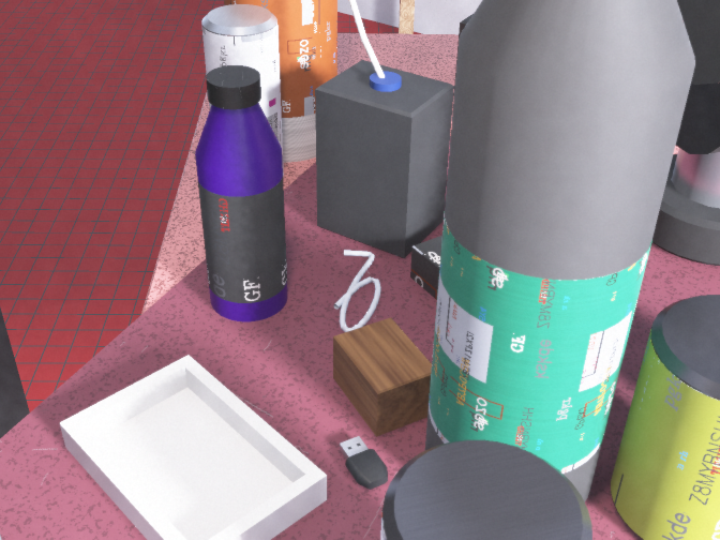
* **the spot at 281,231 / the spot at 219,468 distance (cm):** 15
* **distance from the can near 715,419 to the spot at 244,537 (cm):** 22
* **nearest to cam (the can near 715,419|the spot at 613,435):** can near 715,419
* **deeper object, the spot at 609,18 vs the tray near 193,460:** tray near 193,460
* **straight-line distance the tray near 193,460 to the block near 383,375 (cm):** 11
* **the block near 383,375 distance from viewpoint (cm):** 49
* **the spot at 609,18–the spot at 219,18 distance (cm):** 39
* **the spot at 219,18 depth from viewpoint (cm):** 63
